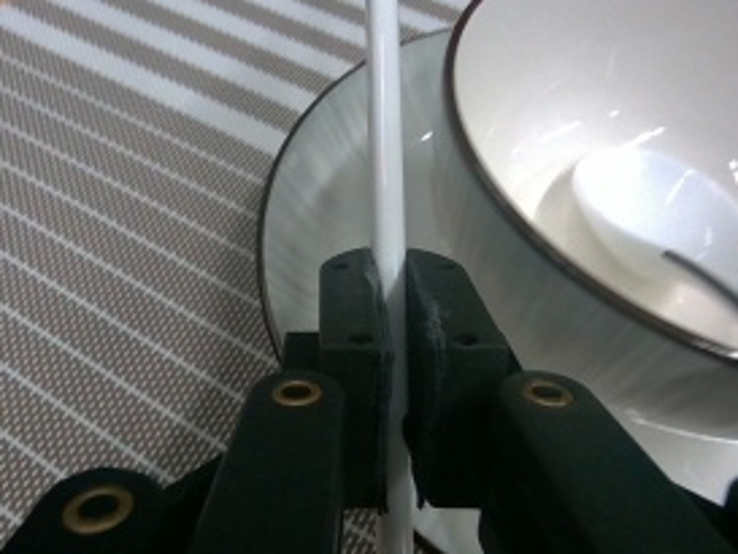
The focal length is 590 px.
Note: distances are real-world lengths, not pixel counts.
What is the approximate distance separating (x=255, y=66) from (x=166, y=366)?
12.3 cm

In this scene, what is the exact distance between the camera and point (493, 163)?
14.6 cm

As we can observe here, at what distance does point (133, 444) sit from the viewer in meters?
0.14

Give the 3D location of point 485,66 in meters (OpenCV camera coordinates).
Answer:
(0.025, -0.045, 0.129)

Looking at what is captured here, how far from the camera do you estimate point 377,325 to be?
3.39 inches

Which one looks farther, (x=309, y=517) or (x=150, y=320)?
(x=150, y=320)

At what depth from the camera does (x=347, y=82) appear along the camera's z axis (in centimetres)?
17.1

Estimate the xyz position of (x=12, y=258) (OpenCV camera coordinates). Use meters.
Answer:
(-0.104, -0.006, 0.165)

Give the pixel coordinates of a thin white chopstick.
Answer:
[382,120]

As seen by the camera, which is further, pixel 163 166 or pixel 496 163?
pixel 163 166

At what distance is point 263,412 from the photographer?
69mm

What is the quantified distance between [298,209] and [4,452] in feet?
0.31

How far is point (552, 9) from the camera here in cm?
14.0

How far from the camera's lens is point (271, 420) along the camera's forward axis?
0.07m

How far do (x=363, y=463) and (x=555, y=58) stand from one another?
11.1cm

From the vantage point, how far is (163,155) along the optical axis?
0.627 feet

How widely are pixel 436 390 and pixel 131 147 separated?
0.15 metres
